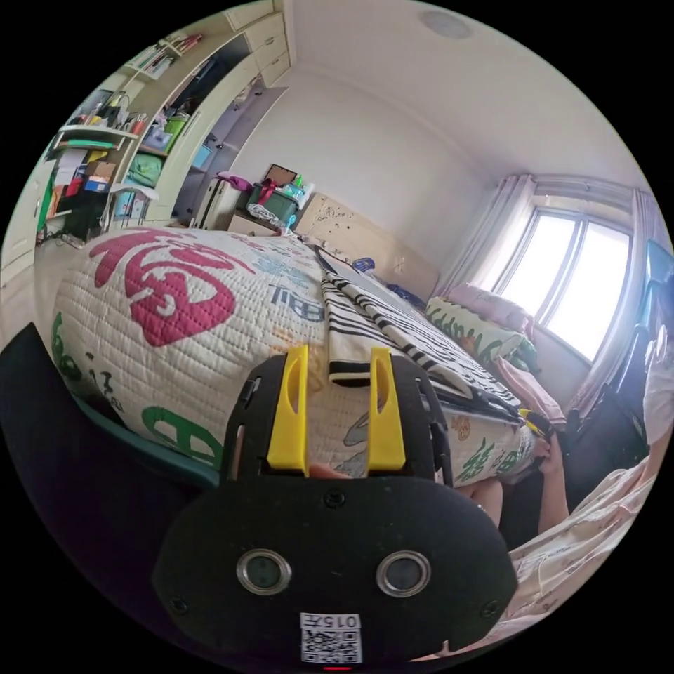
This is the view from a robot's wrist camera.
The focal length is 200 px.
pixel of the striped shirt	(x=393, y=326)
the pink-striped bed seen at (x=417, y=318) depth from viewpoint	not in frame
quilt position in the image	(x=211, y=309)
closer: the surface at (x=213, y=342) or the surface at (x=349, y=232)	the surface at (x=213, y=342)
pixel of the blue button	not in this picture
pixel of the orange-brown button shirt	no orange-brown button shirt visible
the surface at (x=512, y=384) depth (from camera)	0.70 m
